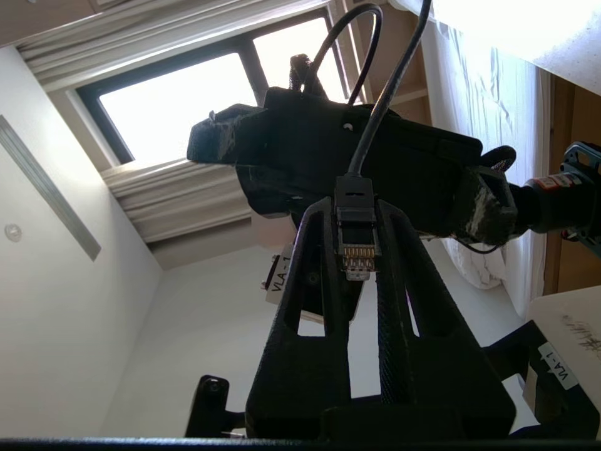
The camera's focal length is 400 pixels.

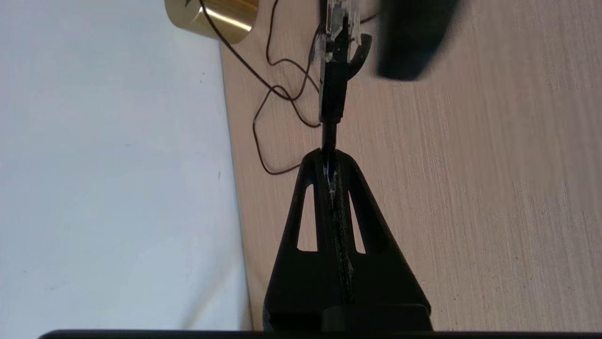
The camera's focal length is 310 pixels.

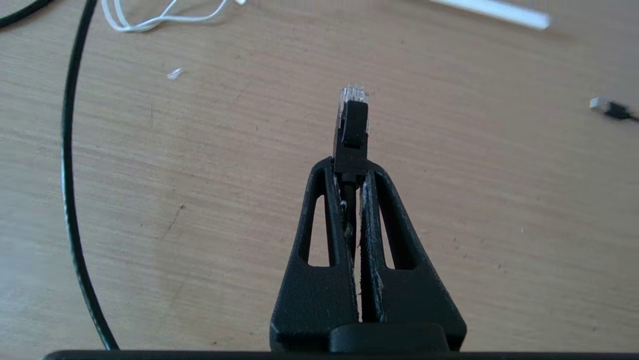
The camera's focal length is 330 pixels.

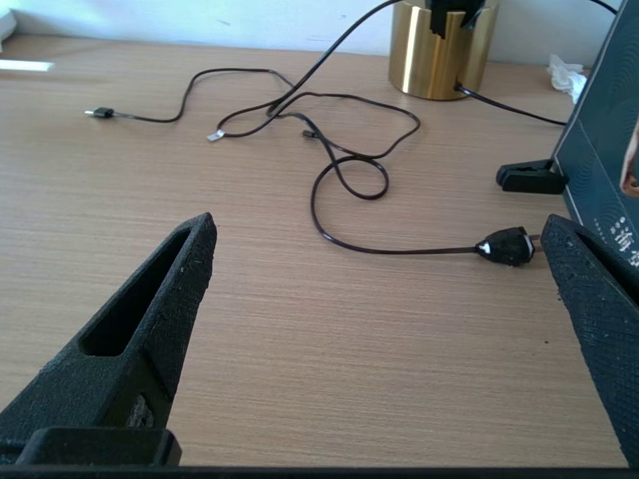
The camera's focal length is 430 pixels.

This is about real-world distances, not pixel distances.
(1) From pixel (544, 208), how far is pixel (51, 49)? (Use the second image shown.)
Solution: 0.60 meters
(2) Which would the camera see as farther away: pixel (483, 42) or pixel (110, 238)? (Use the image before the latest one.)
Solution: pixel (483, 42)
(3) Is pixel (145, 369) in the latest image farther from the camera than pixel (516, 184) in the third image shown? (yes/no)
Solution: no
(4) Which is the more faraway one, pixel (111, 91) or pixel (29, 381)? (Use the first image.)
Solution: pixel (111, 91)
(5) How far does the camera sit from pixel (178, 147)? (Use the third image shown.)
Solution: 0.27 meters
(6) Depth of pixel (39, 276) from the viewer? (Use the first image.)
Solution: 2.00 meters
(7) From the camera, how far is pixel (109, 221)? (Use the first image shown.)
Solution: 2.64 meters
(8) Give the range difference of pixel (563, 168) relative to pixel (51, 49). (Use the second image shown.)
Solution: -0.08 meters
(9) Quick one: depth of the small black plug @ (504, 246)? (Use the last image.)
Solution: 0.35 meters
